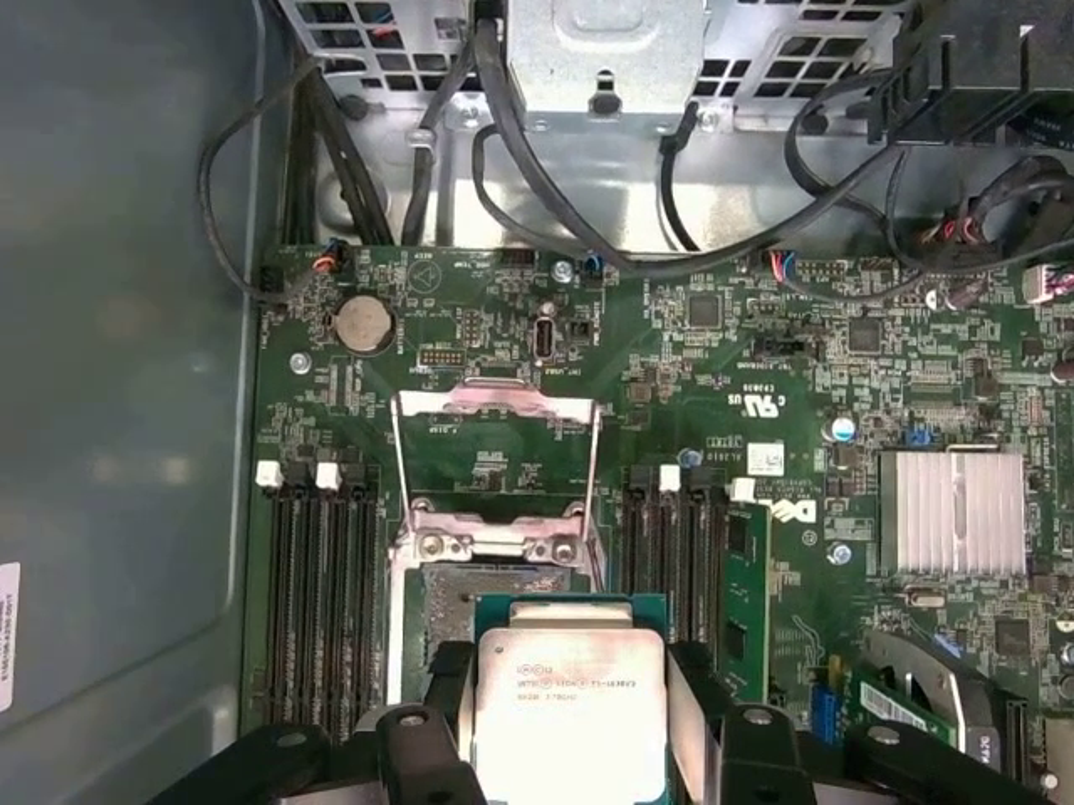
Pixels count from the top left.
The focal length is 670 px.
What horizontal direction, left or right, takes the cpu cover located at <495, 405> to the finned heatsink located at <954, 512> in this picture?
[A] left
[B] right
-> [B] right
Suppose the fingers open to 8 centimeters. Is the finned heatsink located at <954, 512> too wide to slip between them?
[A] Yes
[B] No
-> [B] No
